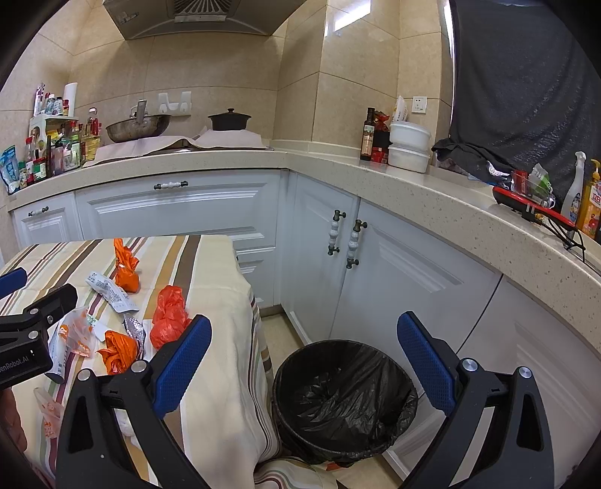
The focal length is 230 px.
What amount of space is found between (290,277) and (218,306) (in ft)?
2.08

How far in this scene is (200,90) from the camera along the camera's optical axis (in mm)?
924

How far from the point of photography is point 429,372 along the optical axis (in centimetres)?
7.2

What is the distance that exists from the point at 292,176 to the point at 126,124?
716 mm

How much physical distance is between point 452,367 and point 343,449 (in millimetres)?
398

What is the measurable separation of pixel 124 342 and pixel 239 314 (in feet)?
0.53

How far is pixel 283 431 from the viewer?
31.0 cm

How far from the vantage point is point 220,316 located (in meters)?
0.28

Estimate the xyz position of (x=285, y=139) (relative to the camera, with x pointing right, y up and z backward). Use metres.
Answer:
(-0.093, 0.578, -1.075)

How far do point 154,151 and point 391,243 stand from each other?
75.7 cm

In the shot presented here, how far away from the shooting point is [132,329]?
207mm

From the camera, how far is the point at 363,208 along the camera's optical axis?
1.615 ft

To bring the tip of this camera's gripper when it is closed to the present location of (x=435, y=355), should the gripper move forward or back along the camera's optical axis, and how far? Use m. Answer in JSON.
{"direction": "back", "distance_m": 0.056}

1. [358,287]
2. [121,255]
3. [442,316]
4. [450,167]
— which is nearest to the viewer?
[121,255]

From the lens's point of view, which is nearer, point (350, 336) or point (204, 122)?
point (350, 336)

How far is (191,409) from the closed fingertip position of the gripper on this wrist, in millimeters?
154

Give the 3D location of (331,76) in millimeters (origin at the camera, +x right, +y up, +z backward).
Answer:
(116, 730, -747)

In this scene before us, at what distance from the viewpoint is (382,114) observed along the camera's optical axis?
0.81m

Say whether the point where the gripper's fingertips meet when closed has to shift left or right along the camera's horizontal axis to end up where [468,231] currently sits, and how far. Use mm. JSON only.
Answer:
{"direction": "right", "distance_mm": 218}

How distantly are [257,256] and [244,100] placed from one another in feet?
2.94

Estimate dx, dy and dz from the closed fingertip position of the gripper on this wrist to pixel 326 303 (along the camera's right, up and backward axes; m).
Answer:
(0.068, -0.117, -0.556)

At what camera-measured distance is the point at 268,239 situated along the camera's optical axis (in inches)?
35.75

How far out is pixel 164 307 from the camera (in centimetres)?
22.5

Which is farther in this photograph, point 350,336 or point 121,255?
point 350,336

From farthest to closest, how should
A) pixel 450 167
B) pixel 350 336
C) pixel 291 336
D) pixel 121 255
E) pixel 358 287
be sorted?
pixel 291 336
pixel 450 167
pixel 350 336
pixel 358 287
pixel 121 255

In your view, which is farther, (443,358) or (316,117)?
(316,117)

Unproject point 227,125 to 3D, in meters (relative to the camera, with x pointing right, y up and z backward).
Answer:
(-0.327, 0.549, -0.845)
